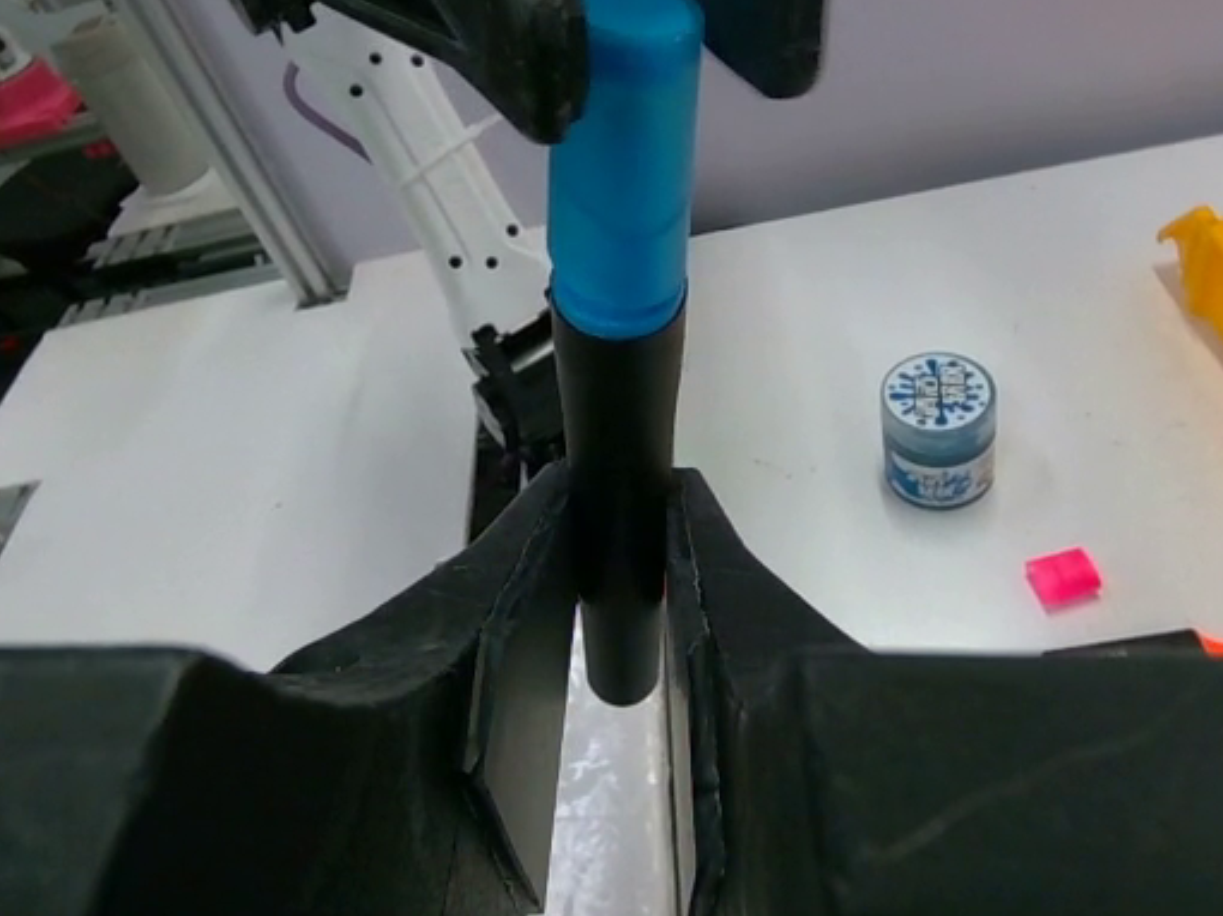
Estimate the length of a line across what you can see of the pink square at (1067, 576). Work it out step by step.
True size: about 3.2 cm
Edge pixels: (1035, 587), (1095, 568)
Size in the image = sqrt((1095 - 1035)^2 + (587 - 568)^2) = 63 px
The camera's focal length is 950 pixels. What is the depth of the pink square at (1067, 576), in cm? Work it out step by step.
Depth = focal length * true size / size in the image = 950 * 3.2 / 63 = 48.3 cm
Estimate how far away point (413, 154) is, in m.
0.49
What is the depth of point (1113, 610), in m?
0.49
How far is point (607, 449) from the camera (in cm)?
12.3
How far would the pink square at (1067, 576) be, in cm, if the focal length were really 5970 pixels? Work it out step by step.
Depth = focal length * true size / size in the image = 5970 * 3.2 / 63 = 303.2 cm
